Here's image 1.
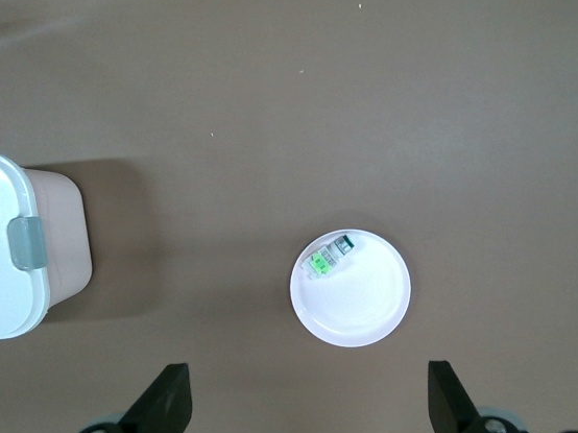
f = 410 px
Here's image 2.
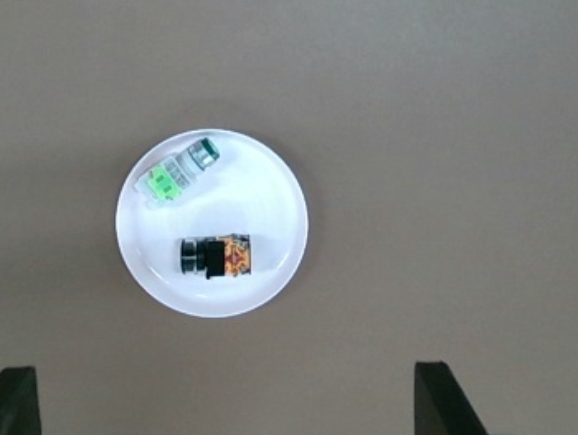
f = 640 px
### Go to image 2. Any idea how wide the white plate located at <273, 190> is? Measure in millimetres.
~185 mm.

